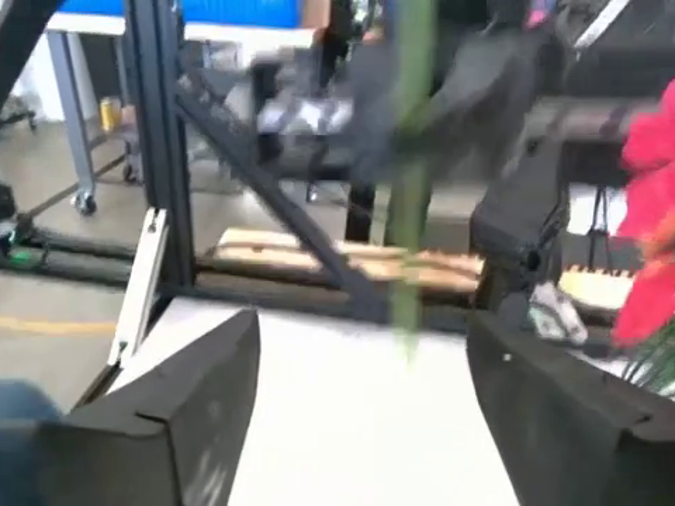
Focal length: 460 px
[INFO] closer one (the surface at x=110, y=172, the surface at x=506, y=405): The surface at x=506, y=405.
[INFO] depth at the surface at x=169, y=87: 393 millimeters.
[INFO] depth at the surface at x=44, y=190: 2503 millimeters.
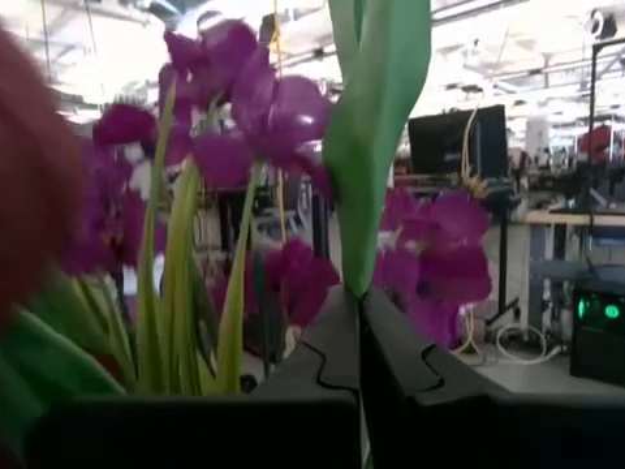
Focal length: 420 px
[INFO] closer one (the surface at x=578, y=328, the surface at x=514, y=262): The surface at x=578, y=328.
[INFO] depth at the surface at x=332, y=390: 58 millimeters.
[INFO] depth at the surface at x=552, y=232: 2823 millimeters.
